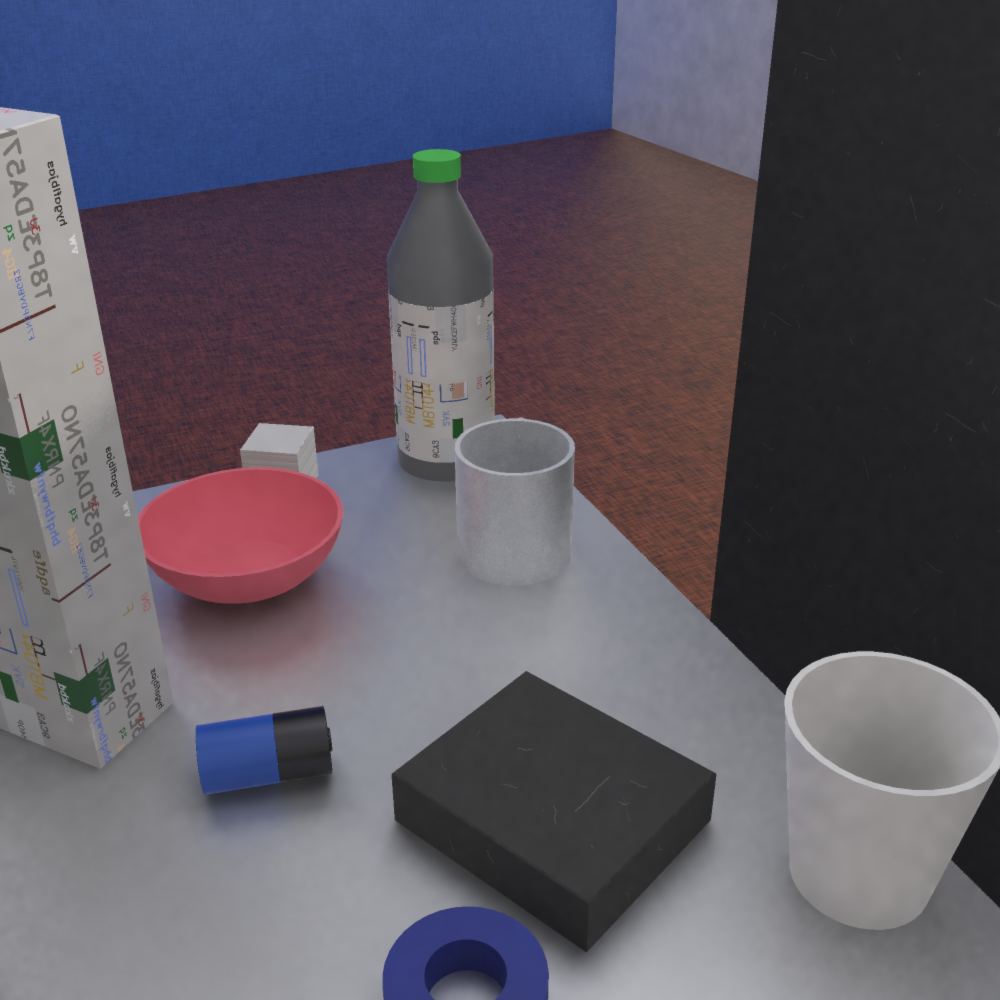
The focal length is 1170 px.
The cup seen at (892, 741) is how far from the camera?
20.3 inches
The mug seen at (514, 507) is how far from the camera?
26.6 inches
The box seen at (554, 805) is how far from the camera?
20.0 inches
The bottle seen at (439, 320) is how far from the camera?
29.6 inches
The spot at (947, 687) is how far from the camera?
19.3 inches
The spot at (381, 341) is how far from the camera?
100.3 inches
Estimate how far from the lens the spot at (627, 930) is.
19.3 inches
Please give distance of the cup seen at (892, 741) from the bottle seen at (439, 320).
15.3 inches
